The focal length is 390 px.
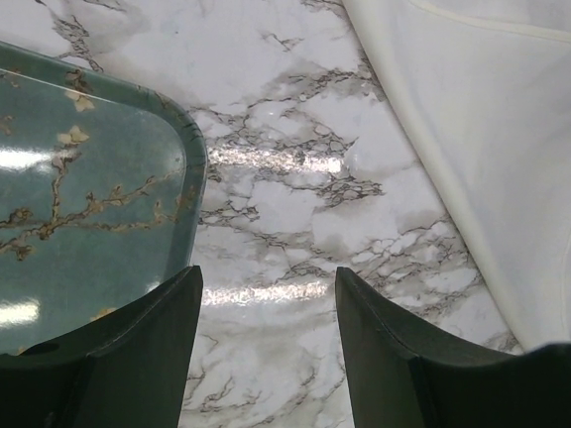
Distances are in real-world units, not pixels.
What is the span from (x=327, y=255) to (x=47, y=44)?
0.248 metres

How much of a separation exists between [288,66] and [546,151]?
334 millimetres

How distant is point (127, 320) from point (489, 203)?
415 mm

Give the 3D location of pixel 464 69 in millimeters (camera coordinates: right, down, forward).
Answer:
(172, -138, 375)

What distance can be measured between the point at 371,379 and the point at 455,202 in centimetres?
34.5

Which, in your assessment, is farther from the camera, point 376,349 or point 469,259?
point 469,259

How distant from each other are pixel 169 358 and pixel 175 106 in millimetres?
182

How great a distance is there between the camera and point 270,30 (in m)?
0.288

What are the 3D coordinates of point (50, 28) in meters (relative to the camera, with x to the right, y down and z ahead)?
(-0.139, -0.110, 0.230)

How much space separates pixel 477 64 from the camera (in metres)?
0.382

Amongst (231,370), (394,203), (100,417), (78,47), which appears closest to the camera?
(100,417)

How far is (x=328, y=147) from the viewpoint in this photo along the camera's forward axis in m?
0.323

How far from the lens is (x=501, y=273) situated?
44.2 cm

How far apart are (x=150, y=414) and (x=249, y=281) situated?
0.712 feet

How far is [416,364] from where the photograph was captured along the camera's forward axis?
2.41 inches

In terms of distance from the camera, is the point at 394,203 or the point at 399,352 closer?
the point at 399,352

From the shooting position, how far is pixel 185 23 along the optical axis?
0.862ft

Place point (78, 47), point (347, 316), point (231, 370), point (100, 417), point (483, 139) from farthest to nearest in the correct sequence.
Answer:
point (483, 139) > point (231, 370) > point (78, 47) > point (347, 316) > point (100, 417)

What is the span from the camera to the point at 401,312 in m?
0.097

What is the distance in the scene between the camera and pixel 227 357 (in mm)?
308

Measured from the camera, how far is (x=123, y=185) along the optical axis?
254mm

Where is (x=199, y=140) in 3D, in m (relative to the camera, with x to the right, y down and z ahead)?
(-0.057, -0.048, 0.257)

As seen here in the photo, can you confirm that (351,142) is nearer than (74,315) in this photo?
No
